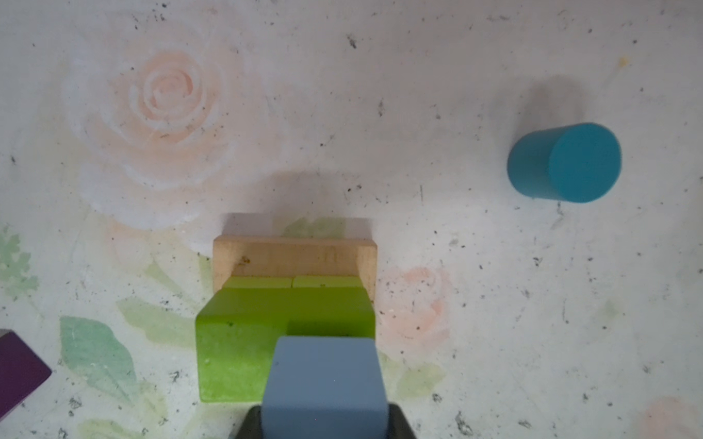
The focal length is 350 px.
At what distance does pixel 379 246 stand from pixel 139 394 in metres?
0.145

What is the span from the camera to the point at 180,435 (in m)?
0.176

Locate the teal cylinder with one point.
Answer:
(562, 162)

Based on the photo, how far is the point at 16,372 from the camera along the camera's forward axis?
6.13 inches

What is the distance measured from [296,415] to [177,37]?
0.155 metres

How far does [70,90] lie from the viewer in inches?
5.94

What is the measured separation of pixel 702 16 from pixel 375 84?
0.499ft

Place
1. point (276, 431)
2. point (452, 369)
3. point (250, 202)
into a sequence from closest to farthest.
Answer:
point (276, 431) → point (250, 202) → point (452, 369)

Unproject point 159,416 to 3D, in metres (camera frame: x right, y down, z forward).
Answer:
(-0.102, 0.097, 0.174)

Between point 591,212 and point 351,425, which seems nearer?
point 351,425

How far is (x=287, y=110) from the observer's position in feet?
0.530

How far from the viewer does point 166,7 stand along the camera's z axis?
0.496ft

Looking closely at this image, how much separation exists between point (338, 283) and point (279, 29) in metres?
0.110

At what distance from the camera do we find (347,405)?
82 millimetres

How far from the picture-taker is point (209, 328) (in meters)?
0.110

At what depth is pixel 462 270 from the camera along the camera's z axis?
18.0cm

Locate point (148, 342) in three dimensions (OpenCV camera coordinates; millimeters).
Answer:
(-104, 59, 168)

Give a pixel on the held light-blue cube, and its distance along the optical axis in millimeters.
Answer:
(324, 382), 88 millimeters

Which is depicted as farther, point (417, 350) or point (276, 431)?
point (417, 350)
